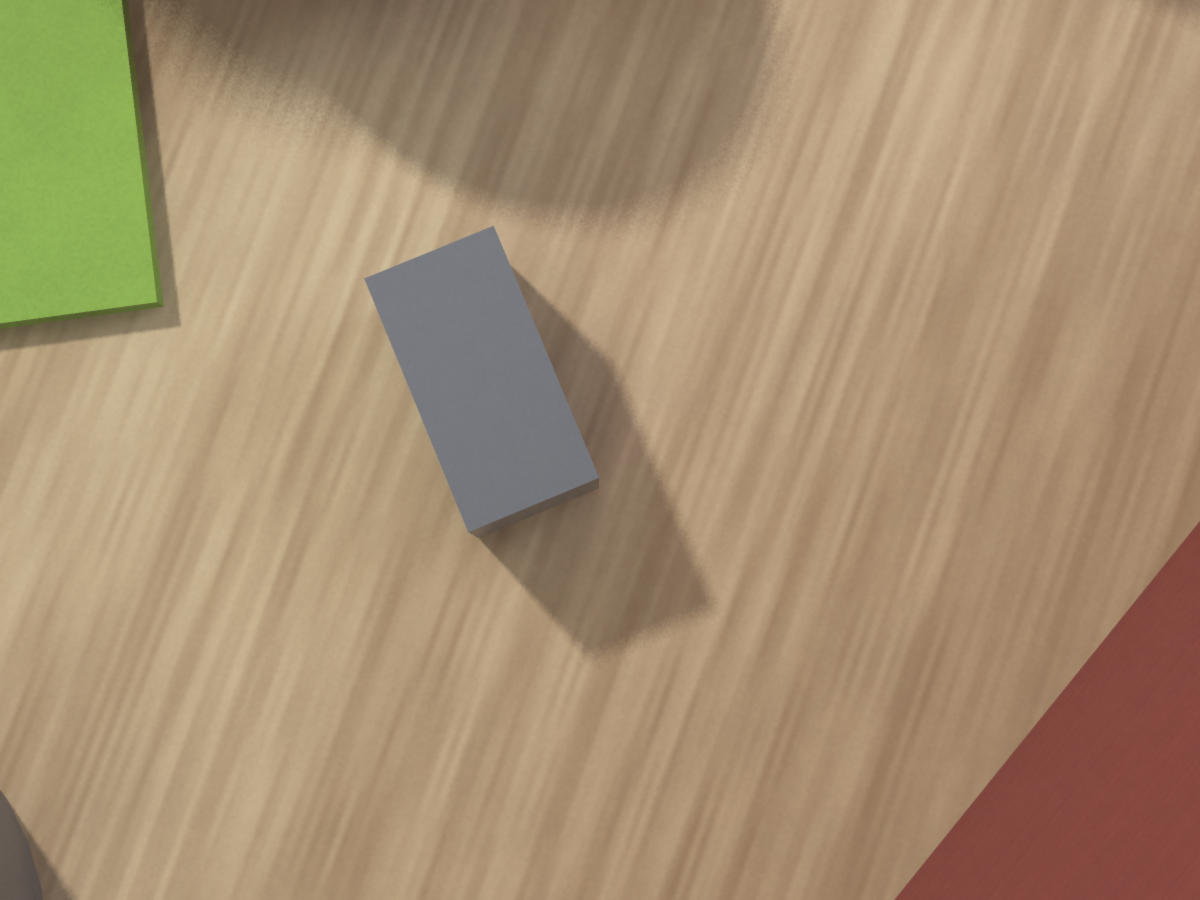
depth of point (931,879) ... 269 mm.
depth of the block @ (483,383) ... 263 mm.
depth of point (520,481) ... 262 mm.
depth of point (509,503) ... 261 mm.
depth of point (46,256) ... 284 mm.
